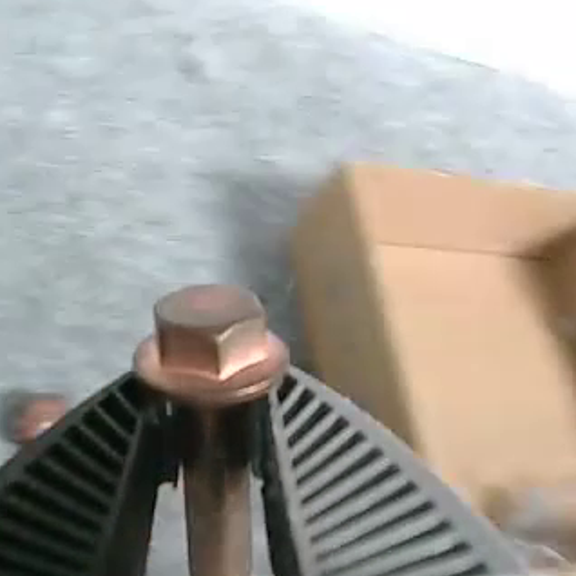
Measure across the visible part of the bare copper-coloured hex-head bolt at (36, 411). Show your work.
Real span ≈ 2.1 cm
Edges: (10, 438), (55, 393)
Span in pixels = √((55 - 10)² + (438 - 393)²) = 64 px
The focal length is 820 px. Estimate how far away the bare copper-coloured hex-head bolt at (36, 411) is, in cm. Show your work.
Depth = focal length × real span / span in pixels = 820 × 2.1 / 64 = 26.9 cm
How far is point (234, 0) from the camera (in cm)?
46.6
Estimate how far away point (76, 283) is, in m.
0.310
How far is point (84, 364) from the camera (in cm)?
29.0
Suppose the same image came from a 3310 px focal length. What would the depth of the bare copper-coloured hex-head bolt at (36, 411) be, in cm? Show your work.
Depth = focal length × real span / span in pixels = 3310 × 2.1 / 64 = 108.6 cm
